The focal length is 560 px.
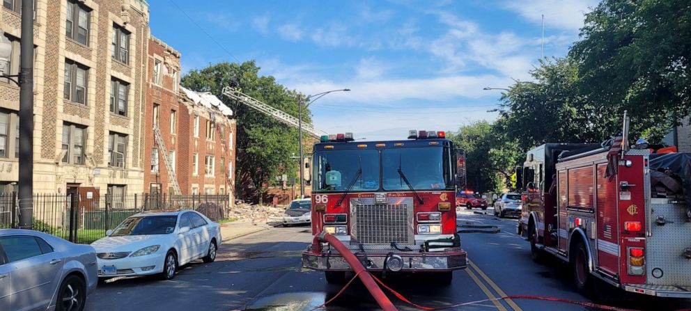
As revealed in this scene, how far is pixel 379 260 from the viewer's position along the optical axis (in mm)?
8508

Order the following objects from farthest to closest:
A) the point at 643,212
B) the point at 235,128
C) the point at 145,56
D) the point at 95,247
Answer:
the point at 235,128, the point at 145,56, the point at 95,247, the point at 643,212

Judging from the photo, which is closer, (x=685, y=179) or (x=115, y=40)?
(x=685, y=179)

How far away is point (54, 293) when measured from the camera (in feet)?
23.9

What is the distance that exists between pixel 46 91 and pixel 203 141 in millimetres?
20745

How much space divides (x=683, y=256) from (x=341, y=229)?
15.8 feet

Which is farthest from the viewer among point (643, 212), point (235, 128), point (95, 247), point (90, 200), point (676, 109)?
point (235, 128)

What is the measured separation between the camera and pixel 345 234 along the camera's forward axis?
9.06 m

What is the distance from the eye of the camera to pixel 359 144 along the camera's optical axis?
9422 millimetres

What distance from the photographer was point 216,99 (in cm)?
5141

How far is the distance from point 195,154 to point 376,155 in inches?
1344

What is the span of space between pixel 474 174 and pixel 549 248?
65.0 m

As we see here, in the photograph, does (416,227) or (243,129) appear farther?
(243,129)

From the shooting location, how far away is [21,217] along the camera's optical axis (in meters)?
9.44

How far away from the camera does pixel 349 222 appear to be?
9.08 m

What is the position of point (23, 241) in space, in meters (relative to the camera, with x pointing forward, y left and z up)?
(7.13, 4.10, -1.09)

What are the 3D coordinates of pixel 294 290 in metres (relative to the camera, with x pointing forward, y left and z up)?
(9.68, 0.89, -2.34)

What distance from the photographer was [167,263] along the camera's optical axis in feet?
37.1

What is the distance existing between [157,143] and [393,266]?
93.9 feet

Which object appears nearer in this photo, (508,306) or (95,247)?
(508,306)

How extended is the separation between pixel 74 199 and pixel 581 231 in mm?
13751

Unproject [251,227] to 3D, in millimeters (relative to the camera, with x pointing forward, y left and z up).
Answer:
(28156, 4712, -3644)

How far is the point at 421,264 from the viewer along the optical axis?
27.7ft
